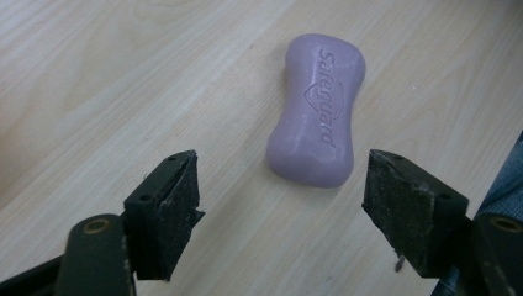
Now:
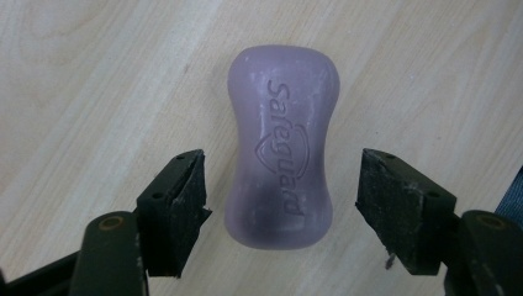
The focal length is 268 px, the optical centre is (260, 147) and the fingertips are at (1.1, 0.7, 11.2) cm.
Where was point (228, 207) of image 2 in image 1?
[273, 137]
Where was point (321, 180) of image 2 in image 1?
[349, 128]
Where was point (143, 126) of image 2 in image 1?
[209, 78]
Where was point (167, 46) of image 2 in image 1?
[240, 29]
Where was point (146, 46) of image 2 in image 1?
[225, 25]
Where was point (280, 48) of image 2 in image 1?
[328, 37]
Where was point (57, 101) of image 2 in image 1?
[150, 46]
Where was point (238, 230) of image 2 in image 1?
[281, 151]
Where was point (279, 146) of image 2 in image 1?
[322, 93]
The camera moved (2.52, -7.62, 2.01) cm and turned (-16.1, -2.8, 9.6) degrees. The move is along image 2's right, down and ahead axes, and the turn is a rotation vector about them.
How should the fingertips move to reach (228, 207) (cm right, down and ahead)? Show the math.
Match in image 1: (273, 137)
Lens distortion: small
Corrected for the turn = (273, 137) rotated by (16.1, 2.8, -9.6) degrees = (279, 56)
Shift in y = 56 - 207 = -151 px
Pixels from centre = 56 - 147 = -91 px
Depth = (focal length * move down - pixels from centre * move ahead) / shift = (268 * (-7.62) - (-91) * 2.01) / (-151) = (-2042.16 - (-182.91)) / (-151) = -1859.25 / (-151) = 12.3 cm
Right of the camera = (x - centre x) * depth / focal length = (228 - 260) * 12.3 / 268 = -1.5 cm
Down from the camera = (y - centre y) * depth / focal length = (207 - 147) * 12.3 / 268 = 2.8 cm
From the fingertips = (right, down, depth) - fingertips = (-1.5, 2.8, 12.3) - (1.1, 0.7, 11.2) = (-2.6, 2.1, 1.1) cm
Between the fingers? no
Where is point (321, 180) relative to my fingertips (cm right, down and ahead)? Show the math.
Match in image 1: (349, 128)
Lens distortion: small
Corrected for the turn = (349, 128) rotated by (16.1, 2.8, -9.6) degrees = (359, 30)
Shift in y = 30 - 180 = -150 px
Pixels from centre = 30 - 147 = -117 px
Depth = (focal length * move down - pixels from centre * move ahead) / shift = (268 * (-7.62) - (-117) * 2.01) / (-150) = (-2042.16 - (-235.17)) / (-150) = -1806.99 / (-150) = 12.0 cm
Right of the camera = (x - centre x) * depth / focal length = (321 - 260) * 12.0 / 268 = 2.7 cm
Down from the camera = (y - centre y) * depth / focal length = (180 - 147) * 12.0 / 268 = 1.5 cm
From the fingertips = (right, down, depth) - fingertips = (2.7, 1.5, 12.0) - (1.1, 0.7, 11.2) = (1.6, 0.8, 0.8) cm
Between the fingers? maybe
